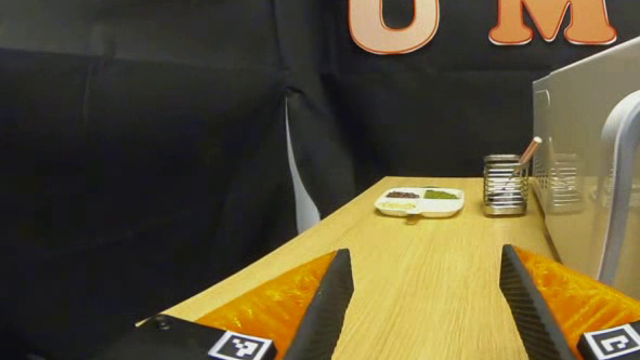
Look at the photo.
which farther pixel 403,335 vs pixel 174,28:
Pixel 174,28.
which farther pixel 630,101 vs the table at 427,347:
The table at 427,347.
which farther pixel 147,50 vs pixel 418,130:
Pixel 418,130.
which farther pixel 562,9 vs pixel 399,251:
Pixel 562,9.
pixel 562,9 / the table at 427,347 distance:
92 centimeters.
